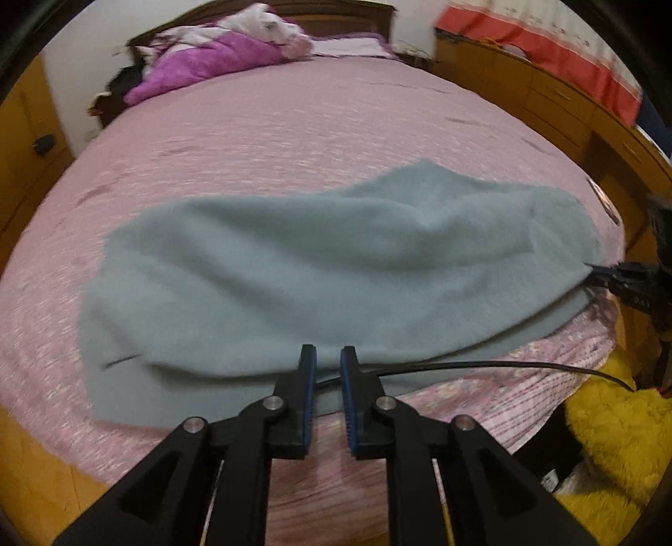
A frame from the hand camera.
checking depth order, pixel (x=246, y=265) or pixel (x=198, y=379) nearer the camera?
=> pixel (x=198, y=379)
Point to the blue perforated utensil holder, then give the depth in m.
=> blue perforated utensil holder not visible
